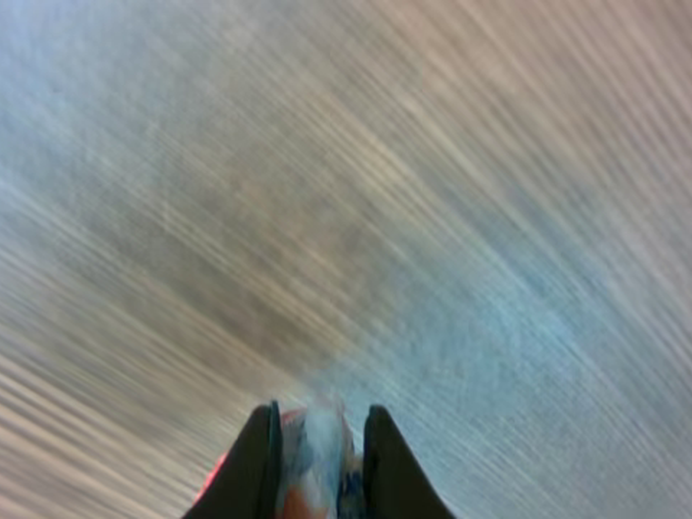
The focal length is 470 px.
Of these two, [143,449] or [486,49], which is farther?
[143,449]

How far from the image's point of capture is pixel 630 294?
0.439 feet

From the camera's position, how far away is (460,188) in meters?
0.12

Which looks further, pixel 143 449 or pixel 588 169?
pixel 143 449

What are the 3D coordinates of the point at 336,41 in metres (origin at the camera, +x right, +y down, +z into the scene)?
(-0.002, -0.047, 0.100)

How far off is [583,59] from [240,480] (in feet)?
0.36

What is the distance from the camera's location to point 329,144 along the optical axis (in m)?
0.11

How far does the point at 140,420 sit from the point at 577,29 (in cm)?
15.3

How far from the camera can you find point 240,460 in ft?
0.23

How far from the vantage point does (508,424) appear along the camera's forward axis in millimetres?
150

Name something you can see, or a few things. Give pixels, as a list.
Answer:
- glossy sachet (319, 459)

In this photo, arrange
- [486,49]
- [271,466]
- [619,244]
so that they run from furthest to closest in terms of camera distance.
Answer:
[619,244]
[486,49]
[271,466]

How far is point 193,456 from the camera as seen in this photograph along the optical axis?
144 mm

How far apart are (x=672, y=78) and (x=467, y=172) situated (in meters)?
0.05

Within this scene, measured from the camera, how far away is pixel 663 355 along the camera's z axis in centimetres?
14.4

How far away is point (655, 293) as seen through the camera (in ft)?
0.44

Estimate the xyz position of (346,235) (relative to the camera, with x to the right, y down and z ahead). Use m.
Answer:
(0.000, -0.006, 0.119)
